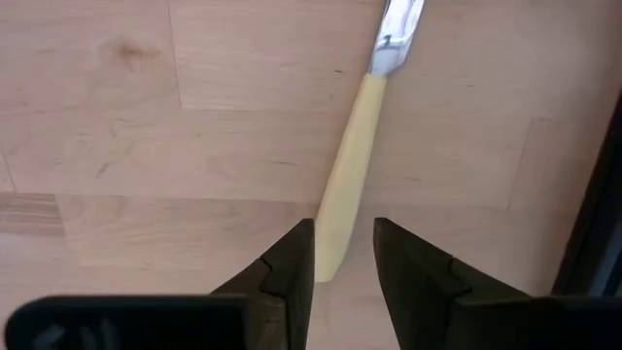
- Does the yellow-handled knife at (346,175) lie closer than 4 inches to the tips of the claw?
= yes
